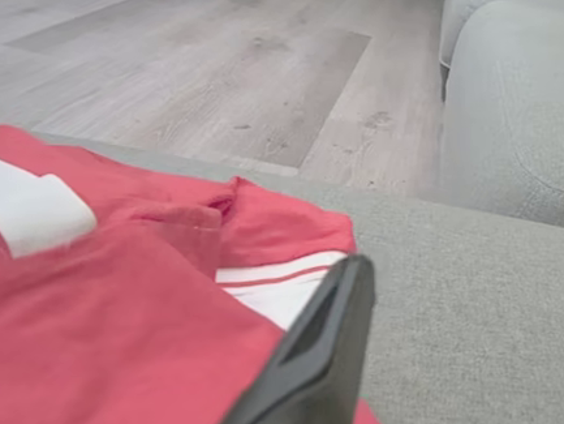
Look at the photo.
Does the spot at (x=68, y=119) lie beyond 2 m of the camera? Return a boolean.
false

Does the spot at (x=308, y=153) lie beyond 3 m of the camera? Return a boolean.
false

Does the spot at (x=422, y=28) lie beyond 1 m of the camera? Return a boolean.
true

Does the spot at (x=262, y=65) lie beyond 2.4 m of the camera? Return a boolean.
false

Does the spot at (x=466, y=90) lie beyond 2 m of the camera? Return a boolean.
false

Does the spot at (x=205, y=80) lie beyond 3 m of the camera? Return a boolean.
false

